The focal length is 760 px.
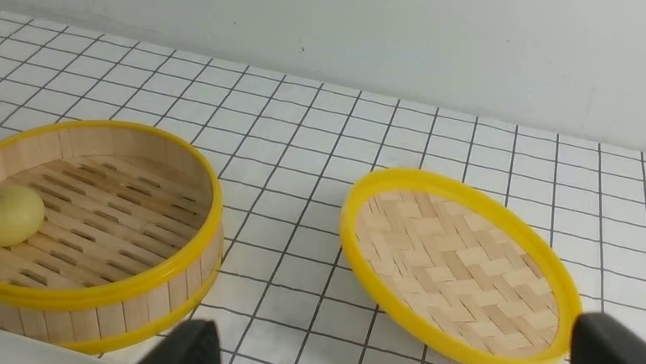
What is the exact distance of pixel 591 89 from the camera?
83.6cm

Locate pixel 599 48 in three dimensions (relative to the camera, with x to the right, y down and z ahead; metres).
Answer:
(0.298, -0.144, 0.805)

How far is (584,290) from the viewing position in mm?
683

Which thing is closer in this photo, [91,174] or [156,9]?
[91,174]

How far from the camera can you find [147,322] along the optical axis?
23.64 inches

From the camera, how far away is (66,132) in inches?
28.43

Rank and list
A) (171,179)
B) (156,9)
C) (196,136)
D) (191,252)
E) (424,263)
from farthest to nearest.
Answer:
(156,9)
(196,136)
(171,179)
(424,263)
(191,252)

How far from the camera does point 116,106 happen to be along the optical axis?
865 mm

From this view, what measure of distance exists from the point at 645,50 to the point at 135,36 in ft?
2.014

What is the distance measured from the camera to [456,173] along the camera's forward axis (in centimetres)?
80.8

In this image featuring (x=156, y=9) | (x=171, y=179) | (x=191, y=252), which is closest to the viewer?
(x=191, y=252)

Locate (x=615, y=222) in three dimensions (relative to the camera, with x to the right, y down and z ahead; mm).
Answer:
(297, 41, 760)

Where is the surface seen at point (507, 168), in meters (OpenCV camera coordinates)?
(0.202, -0.015, 0.822)

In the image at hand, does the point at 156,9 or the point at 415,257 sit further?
the point at 156,9

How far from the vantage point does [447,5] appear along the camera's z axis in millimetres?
828

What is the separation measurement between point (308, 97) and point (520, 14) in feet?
0.862

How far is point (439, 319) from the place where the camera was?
0.603 metres

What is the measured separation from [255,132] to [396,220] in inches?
9.36

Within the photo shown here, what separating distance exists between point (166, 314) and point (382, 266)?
0.576ft

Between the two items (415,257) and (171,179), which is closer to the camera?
(415,257)

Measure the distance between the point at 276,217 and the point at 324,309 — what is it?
12.5 cm

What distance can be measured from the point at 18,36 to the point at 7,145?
0.325 metres

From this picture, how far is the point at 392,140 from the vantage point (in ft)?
2.785
